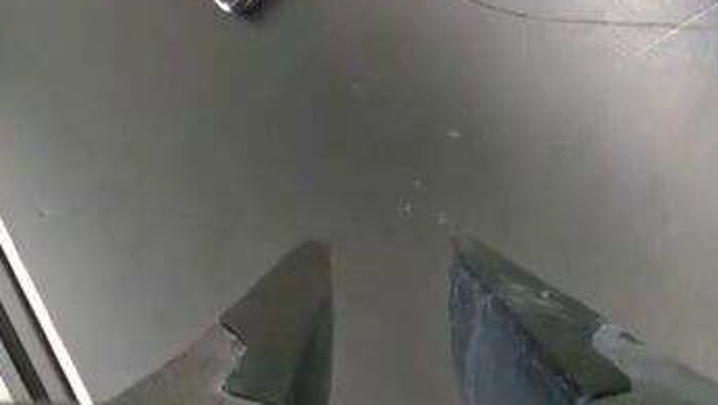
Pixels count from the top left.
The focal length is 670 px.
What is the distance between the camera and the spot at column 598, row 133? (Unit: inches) 7.3 in, roughly.
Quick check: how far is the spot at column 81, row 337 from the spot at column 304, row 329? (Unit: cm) Just about 16.3 cm.
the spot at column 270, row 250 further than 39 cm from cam No
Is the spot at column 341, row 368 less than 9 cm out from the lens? No
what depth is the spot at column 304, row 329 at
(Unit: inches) Around 2.9 in.
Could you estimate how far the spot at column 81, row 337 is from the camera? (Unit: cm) The depth is 21.2 cm.
